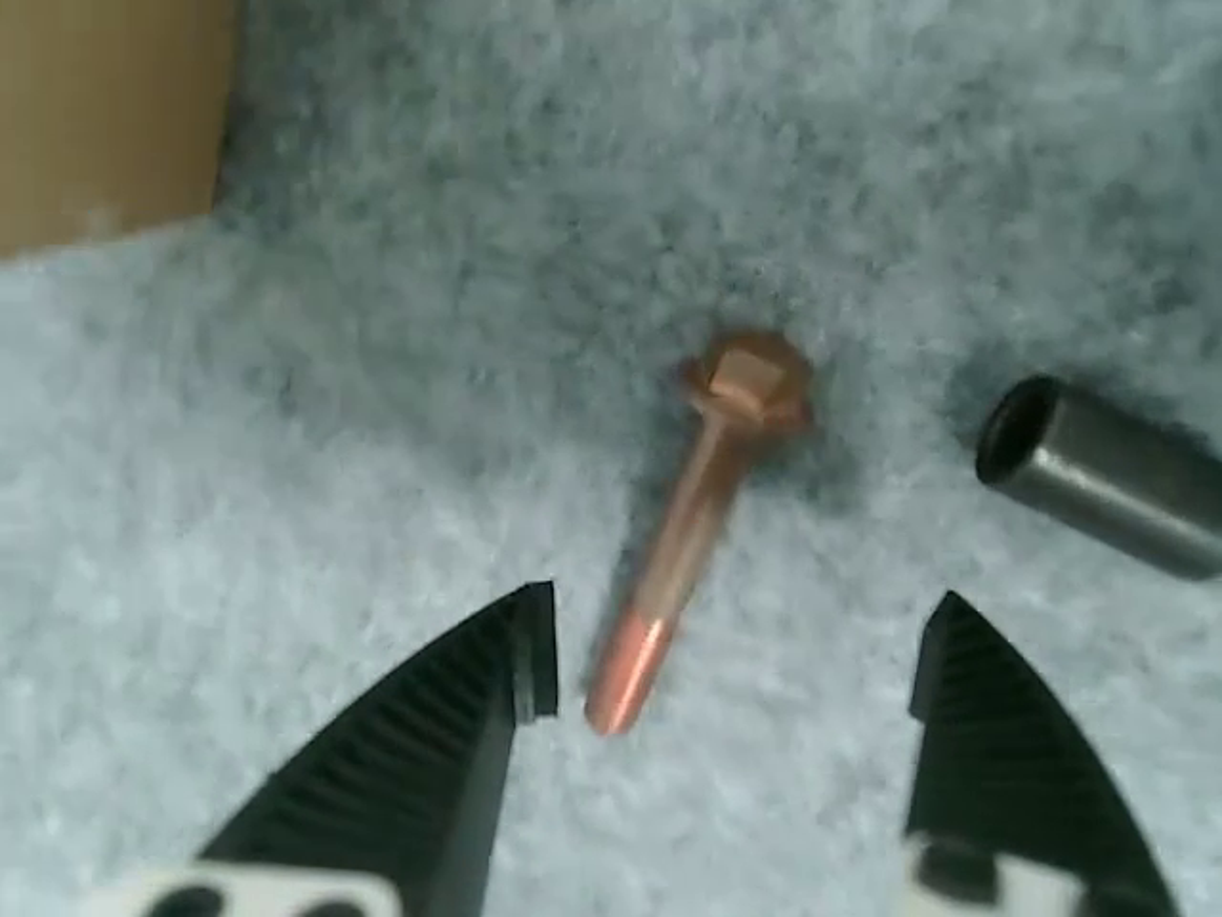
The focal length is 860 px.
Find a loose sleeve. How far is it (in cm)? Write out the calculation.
Position in the image: (1108, 480)
Endpoints: (1087, 532), (1141, 418)
Size in the image = √((1141 − 1087)² + (532 − 418)²) = 126 px
Real size ≈ 1.8 cm
Distance = focal length × real size ÷ size in the image = 860 × 1.8 ÷ 126 = 12.3 cm
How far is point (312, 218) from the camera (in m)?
0.14
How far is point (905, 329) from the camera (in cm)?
13.7
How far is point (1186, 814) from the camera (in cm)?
16.4
